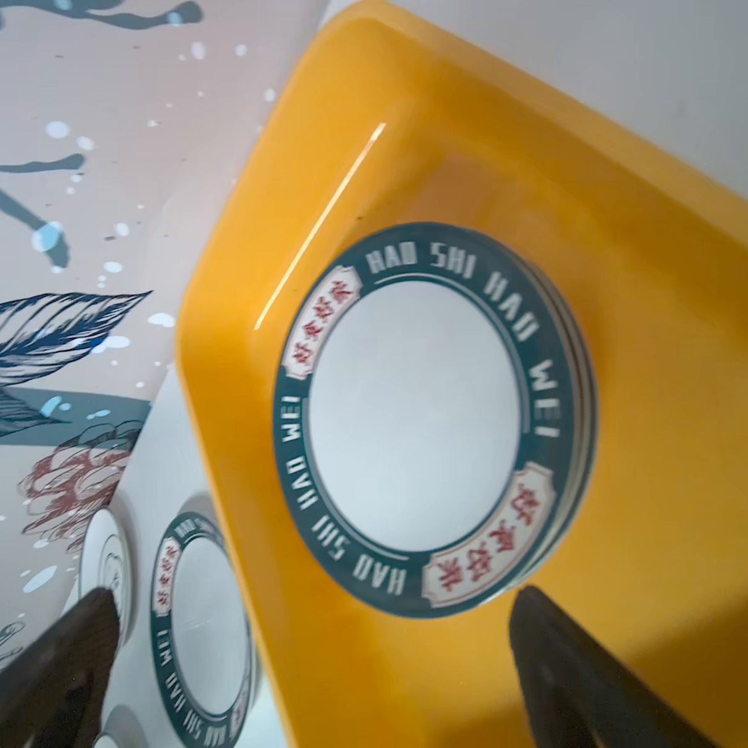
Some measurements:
(1) A crop window starts centred on the image; to bring it closer to the yellow plastic bin seen at (730, 565), should it slide left or right?
Solution: right
(2) Counting pixel columns from the left edge, does the yellow plastic bin seen at (730, 565) come after the middle column?
Solution: yes
